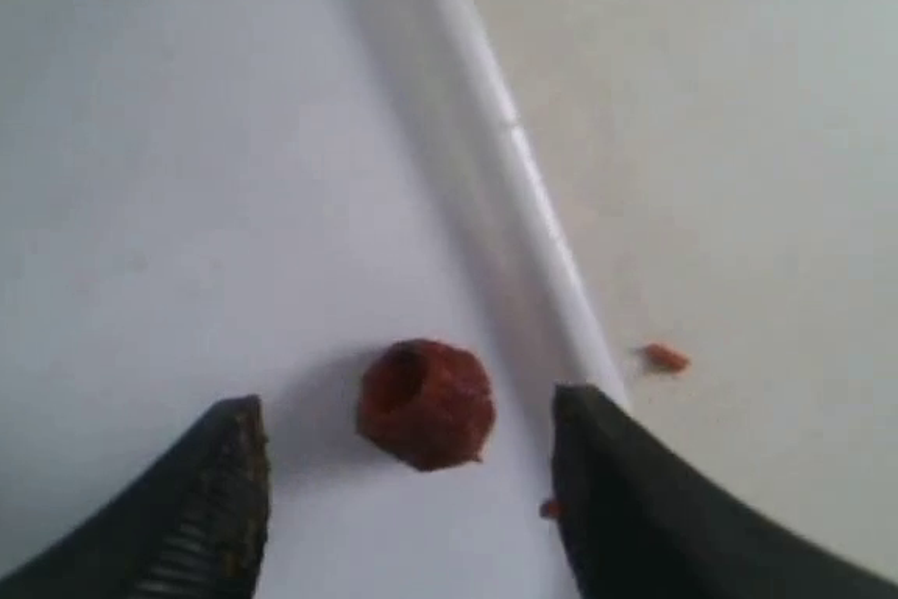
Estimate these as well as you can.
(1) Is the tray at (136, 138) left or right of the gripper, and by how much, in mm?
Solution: Something like 52 mm to the left.
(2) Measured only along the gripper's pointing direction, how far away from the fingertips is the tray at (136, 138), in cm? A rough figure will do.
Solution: Approximately 5 cm.
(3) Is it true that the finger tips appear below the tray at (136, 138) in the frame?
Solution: Yes.
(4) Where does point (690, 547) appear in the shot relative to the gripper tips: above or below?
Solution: Point (690, 547) appears below the gripper tips in the shot.
